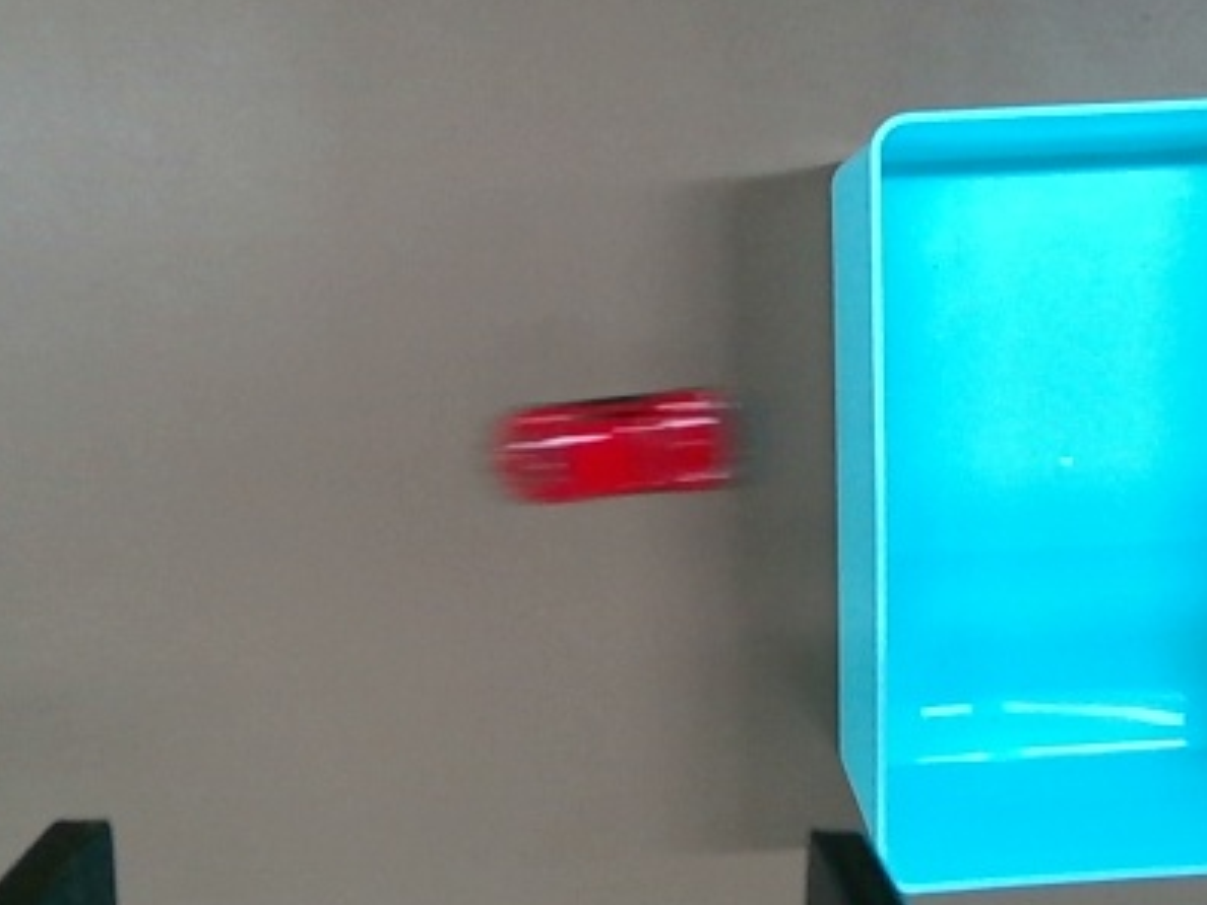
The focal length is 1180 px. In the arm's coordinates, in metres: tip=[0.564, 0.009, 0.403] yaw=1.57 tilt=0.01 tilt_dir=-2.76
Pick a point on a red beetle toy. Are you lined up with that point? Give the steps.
Red beetle toy: pixel (614, 449)
Where the gripper would land: (522, 460)
Error right in the image ≈ 0.044 m
Error up in the image ≈ 0.006 m
Image right, in the arm's axes = (cos(yaw), sin(yaw)) = (cos(1.57), sin(1.57)) = (0.001, 1.000)
Image up, in the arm's axes = (-sin(yaw), cos(yaw)) = (-1.000, 0.001)
Move = error right * image right + error up * image up = 0.044 * (0.001, 1.000) + 0.006 * (-1.000, 0.001) = (-0.006, 0.044) m
Goal = tip + move = (0.564, 0.009) + (-0.006, 0.044) = (0.558, 0.053) m
Length of the move = sqrt((-0.006)^2 + 0.044^2) = 0.044 m
Lined up (within 0.02 m)? 0.044 >= 0.02, so no
